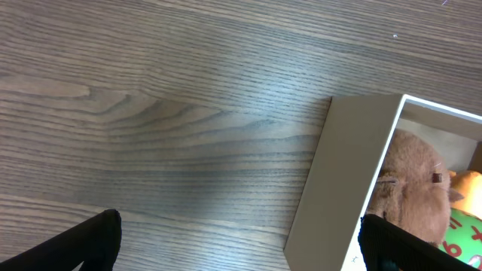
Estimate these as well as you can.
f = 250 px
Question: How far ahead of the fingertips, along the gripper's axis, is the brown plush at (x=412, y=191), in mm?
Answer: Approx. 65 millimetres.

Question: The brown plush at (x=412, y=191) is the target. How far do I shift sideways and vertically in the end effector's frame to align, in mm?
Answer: Right by 120 millimetres; down by 37 millimetres.

